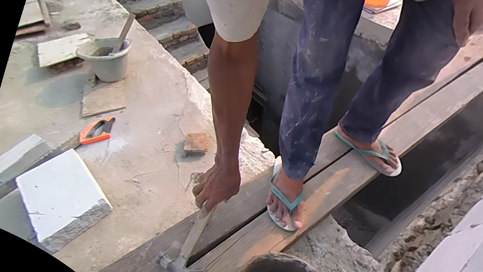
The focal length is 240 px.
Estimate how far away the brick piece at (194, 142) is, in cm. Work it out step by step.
Opposite edges: (184, 144), (208, 144)
Actual span ≈ 10.7 cm
Span in the image = 208 - 184 = 24 px
Depth = focal length * actual span / span in the image = 240 * 10.7 / 24 = 107.0 cm
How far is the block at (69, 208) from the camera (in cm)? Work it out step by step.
Opposite edges: (38, 165), (81, 233)
Actual span ≈ 28.7 cm
Span in the image = sqrt((81 - 38)^2 + (233 - 165)^2) = 80 px
Depth = focal length * actual span / span in the image = 240 * 28.7 / 80 = 86.1 cm
